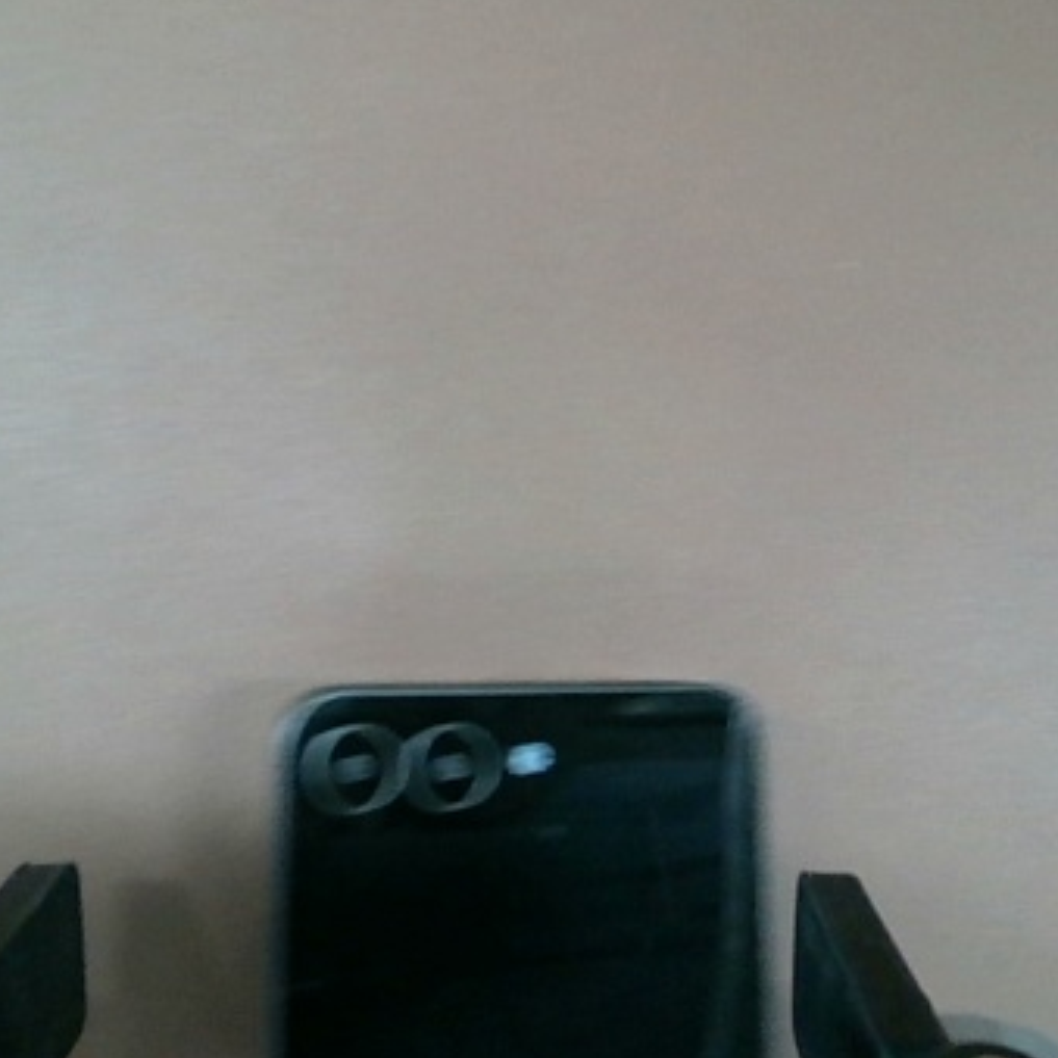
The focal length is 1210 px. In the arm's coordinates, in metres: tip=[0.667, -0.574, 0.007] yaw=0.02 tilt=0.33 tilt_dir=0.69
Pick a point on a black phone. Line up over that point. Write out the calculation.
Black phone: pixel (519, 987)
Where the gripper would land: (442, 898)
Gap right in the image ≈ 0.010 m
Gap up in the image ≈ -0.012 m
Image right, in the arm's axes = (cos(yaw), sin(yaw)) = (cos(0.02), sin(0.02)) = (1.000, 0.020)
Image up, in the arm's axes = (-sin(yaw), cos(yaw)) = (-0.020, 1.000)
Move = gap right × image right + gap up × image up = 0.010 × (1.000, 0.020) + (-0.012) × (-0.020, 1.000) = (0.010, -0.012) m
Target = tip + move = (0.667, -0.574) + (0.010, -0.012) = (0.677, -0.586) m
Distance to move = √(0.010² + (-0.012)²) = 0.016 m
Already lined up (within 0.02 m)? 0.016 < 0.02, so yes
